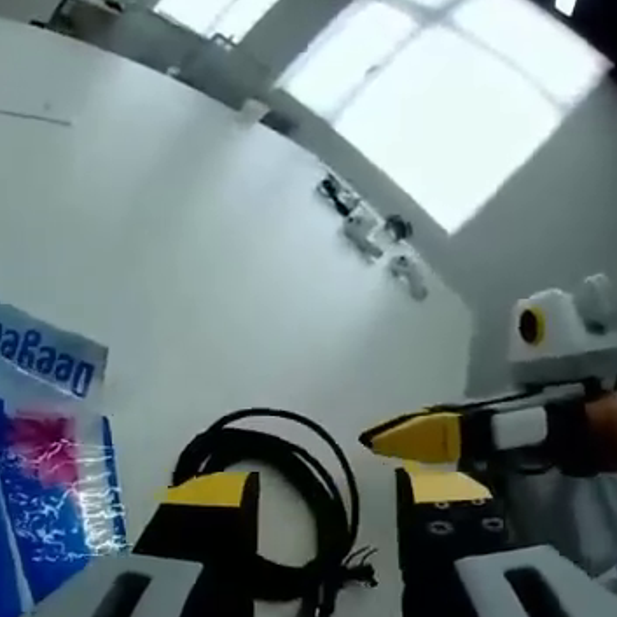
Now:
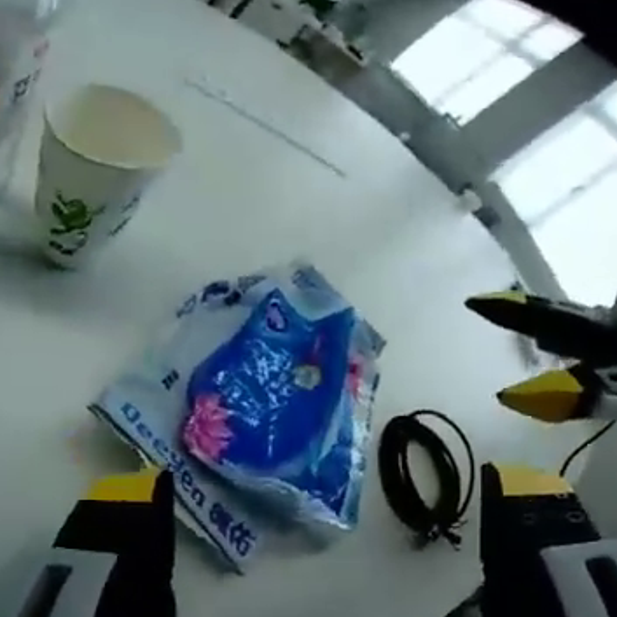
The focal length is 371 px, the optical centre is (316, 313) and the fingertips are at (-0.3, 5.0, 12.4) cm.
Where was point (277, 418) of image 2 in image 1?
out of view
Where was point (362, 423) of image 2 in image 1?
[103, 513]
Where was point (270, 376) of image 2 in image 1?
out of view
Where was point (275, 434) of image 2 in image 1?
out of view
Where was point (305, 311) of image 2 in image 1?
out of view
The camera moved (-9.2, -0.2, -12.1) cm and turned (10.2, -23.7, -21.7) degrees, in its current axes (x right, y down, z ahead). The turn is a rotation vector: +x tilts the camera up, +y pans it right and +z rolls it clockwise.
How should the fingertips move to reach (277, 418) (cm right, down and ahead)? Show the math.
Same point in image 1: out of view, so can't triangulate
Depth by eye ~ 20.0 cm
Right of the camera ~ -2.2 cm
Down from the camera ~ 5.9 cm
Offset = (right, down, depth) - fingertips = (-2.2, 5.9, 20.0) - (-0.3, 5.0, 12.4) = (-1.9, 0.9, 7.6) cm
Would the fingertips close on that exact spot? no
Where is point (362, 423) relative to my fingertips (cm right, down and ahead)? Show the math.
Same point in image 1: (103, 513)
Lens distortion: too large to triangulate
Depth by eye ~ 24.3 cm
Right of the camera ~ 3.2 cm
Down from the camera ~ 7.5 cm
Offset = (right, down, depth) - fingertips = (3.2, 7.5, 24.3) - (-0.3, 5.0, 12.4) = (3.5, 2.5, 11.9) cm
Would the fingertips close on that exact spot? no
